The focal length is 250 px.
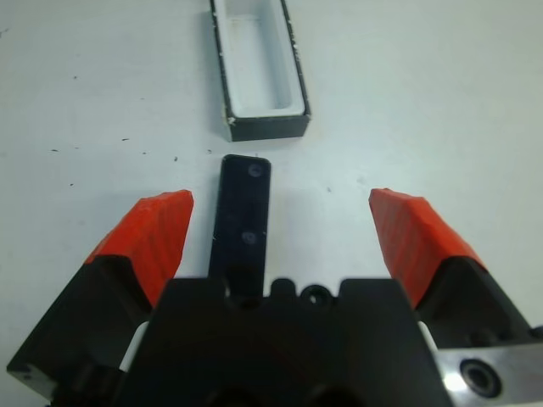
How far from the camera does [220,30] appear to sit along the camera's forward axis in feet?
0.486

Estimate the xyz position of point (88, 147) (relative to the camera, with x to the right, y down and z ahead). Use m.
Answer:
(-0.108, -0.041, 0.142)

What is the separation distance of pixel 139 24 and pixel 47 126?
0.298 ft

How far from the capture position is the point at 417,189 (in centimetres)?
17.5

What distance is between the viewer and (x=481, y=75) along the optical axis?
0.707 feet

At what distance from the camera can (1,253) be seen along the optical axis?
0.399 feet

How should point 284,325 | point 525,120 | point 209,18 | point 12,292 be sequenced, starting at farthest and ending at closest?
point 525,120, point 209,18, point 12,292, point 284,325

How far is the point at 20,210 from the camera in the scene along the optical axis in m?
0.128

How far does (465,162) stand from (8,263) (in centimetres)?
28.8

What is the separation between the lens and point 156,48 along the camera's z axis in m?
0.164

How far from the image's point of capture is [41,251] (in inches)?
4.93

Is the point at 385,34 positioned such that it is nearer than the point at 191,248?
No

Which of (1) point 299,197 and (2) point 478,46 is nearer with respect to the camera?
(1) point 299,197

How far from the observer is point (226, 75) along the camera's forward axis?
0.470ft

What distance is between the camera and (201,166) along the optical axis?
0.151 m

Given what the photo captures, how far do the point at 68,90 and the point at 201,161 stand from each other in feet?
0.292

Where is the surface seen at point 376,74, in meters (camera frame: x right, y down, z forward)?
(0.074, -0.111, 0.193)

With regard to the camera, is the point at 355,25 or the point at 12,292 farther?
the point at 355,25

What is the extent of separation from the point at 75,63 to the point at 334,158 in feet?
0.564

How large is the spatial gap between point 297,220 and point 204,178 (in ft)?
0.199

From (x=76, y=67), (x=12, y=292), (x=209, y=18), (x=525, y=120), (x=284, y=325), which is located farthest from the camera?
(x=525, y=120)

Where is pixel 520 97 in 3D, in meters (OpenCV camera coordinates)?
(0.214, -0.109, 0.219)

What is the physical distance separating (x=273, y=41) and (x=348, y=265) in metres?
0.148
